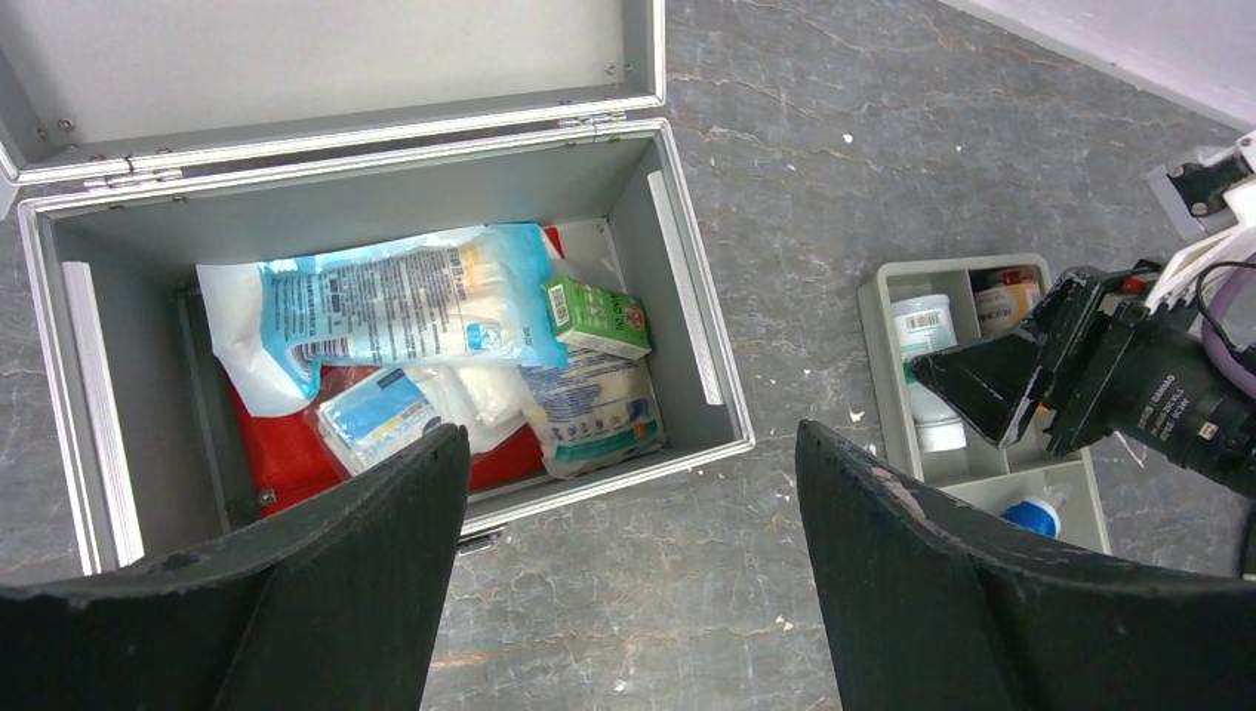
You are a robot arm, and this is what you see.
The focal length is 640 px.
Give the true size of the small green box seen at <599, 314> along its longest axis. I need it in cm. Round it.
Answer:
6 centimetres.
Tell me which of the grey divided tray seen at <987, 474> and the small green box seen at <599, 314> sits nearer to the lens.
Answer:
The small green box.
The small green box seen at <599, 314> — how wide is it in reality? I need it in cm. Round it.
Answer:
3 centimetres.
In the actual world, the small green box seen at <599, 314> is how far from the grey divided tray seen at <987, 474>? I need it in cm. Round it.
Answer:
30 centimetres.
